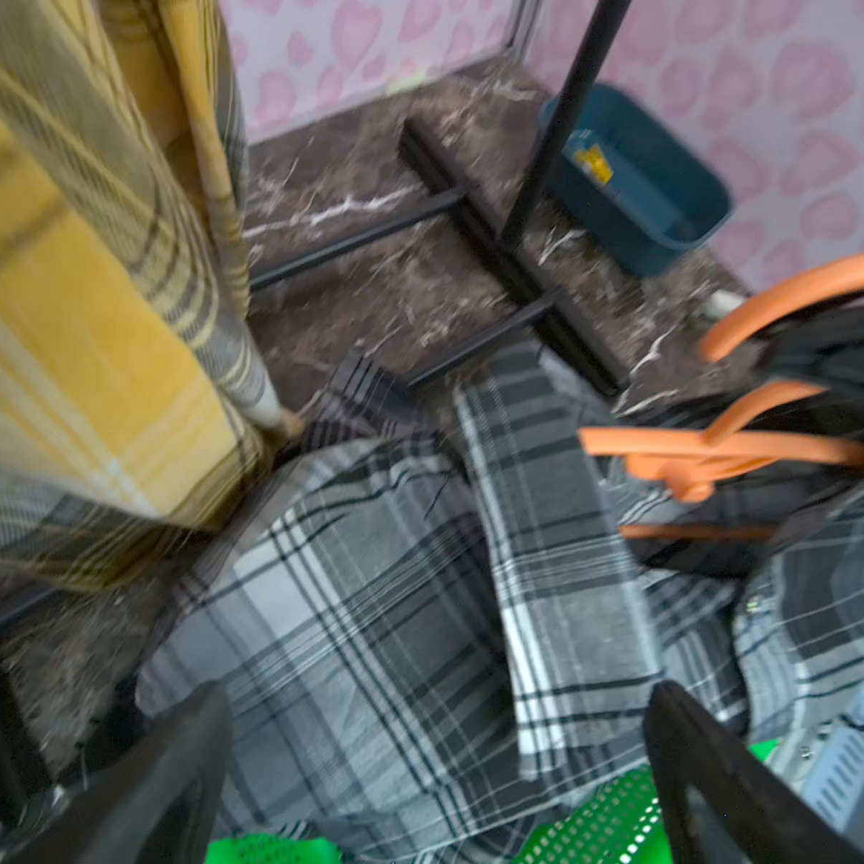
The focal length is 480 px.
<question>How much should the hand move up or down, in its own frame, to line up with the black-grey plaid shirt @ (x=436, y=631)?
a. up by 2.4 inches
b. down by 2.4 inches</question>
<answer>b</answer>
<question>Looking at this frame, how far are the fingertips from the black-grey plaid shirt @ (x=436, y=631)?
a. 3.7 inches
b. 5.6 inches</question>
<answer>a</answer>
